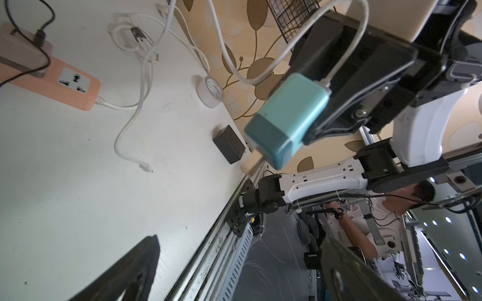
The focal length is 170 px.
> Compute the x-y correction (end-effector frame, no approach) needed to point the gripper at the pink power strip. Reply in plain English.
Just 0.27 m left and 0.06 m up.
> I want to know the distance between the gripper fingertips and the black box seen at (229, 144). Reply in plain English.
Estimated at 0.44 m.
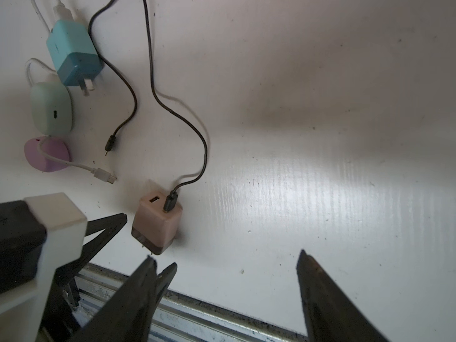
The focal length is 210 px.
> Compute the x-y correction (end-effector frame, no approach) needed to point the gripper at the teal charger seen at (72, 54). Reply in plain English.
Just 0.15 m left and 0.07 m up.
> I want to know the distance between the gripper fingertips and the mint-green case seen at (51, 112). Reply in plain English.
Estimated at 0.27 m.
